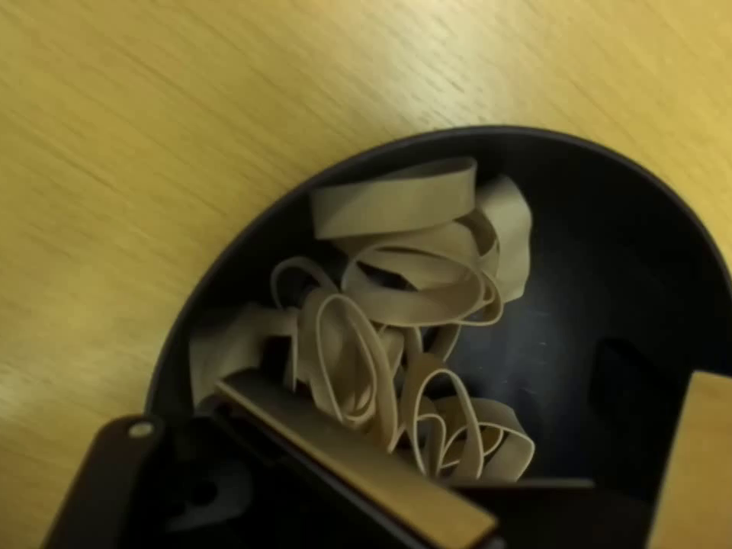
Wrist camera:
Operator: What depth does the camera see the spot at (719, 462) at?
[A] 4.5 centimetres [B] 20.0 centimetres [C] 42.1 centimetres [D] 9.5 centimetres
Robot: [D] 9.5 centimetres
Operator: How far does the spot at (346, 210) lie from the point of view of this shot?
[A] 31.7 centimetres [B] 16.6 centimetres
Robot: [B] 16.6 centimetres
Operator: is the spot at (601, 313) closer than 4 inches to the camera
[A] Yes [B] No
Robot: [B] No
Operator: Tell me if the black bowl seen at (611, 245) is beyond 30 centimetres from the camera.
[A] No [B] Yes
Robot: [A] No
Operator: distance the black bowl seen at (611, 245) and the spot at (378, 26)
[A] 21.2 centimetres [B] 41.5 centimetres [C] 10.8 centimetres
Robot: [C] 10.8 centimetres
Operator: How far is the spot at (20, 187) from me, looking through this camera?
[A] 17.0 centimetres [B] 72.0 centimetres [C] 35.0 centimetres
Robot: [A] 17.0 centimetres
